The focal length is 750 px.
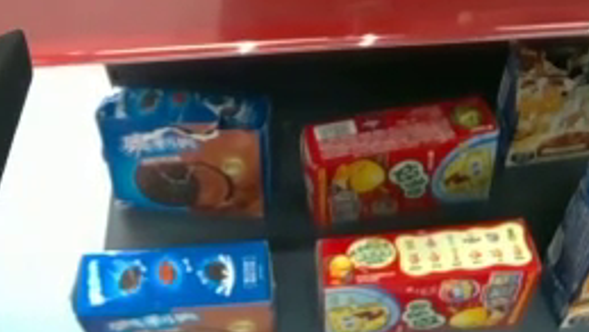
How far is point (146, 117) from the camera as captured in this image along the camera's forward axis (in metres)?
0.563

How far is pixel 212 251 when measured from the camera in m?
0.503

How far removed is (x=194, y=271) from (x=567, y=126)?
316 mm

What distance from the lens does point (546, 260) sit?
1.837 ft

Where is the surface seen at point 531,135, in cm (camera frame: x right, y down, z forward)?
(18.8, -2.5, 60.2)

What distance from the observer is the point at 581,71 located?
55.1cm

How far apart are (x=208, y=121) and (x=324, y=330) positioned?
175 millimetres

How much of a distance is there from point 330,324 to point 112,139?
0.215m

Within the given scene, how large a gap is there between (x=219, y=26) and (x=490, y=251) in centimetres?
31.6

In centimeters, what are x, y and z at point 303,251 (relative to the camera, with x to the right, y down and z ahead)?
(0.6, 6.6, 59.0)

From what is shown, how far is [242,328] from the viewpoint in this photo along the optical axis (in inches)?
20.04

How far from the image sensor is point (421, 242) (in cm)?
50.6

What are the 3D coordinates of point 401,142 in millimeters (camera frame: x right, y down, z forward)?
(78, -18, 551)

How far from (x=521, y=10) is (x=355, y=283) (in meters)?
0.279

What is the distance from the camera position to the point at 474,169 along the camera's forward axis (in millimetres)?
579

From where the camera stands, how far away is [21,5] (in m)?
0.239

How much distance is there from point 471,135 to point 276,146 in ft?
0.522

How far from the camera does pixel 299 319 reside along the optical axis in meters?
0.554
